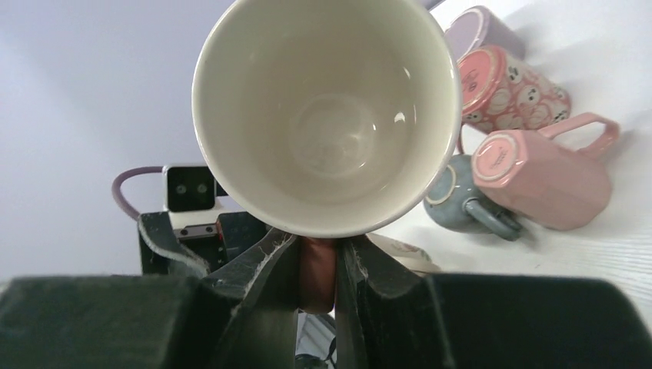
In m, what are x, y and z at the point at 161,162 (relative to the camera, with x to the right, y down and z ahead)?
(-0.330, -0.041, 0.676)

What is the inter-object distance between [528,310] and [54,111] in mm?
792

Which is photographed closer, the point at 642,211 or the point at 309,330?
the point at 642,211

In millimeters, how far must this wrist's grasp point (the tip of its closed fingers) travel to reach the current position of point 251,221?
158

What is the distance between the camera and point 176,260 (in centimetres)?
20.7

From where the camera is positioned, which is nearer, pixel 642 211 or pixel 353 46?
pixel 353 46

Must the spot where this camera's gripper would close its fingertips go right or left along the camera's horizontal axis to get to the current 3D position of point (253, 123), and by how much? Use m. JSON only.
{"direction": "left", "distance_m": 0.023}

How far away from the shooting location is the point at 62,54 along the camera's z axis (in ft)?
2.022

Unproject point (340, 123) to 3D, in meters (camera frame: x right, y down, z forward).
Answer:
(0.007, -0.024, 0.135)

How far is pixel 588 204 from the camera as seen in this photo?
1.010 ft

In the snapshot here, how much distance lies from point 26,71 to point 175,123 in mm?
261

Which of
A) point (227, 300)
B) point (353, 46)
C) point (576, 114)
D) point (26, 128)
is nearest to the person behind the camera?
point (227, 300)

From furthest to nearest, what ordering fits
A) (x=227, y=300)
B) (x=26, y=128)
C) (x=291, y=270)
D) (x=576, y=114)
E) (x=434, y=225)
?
(x=26, y=128)
(x=434, y=225)
(x=576, y=114)
(x=291, y=270)
(x=227, y=300)

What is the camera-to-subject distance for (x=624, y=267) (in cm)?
28.5

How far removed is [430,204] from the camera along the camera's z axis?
0.407 metres

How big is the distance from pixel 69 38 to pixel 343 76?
732 mm

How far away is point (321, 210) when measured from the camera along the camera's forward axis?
113 mm

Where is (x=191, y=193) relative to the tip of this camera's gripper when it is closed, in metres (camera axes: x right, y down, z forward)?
(-0.117, -0.009, 0.149)

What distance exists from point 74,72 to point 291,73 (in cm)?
70.0

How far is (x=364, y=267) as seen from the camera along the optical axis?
87 millimetres

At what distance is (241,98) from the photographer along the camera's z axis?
0.115m

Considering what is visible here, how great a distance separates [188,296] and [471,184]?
1.252 ft

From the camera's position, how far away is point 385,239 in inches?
19.10

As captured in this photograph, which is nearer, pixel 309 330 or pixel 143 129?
pixel 143 129

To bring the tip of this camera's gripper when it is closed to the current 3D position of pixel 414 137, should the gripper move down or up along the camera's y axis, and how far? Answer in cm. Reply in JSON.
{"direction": "up", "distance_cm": 3.4}

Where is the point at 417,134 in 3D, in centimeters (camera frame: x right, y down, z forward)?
(3.3, -1.7, 11.7)

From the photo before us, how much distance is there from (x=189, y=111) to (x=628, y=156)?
0.702 metres
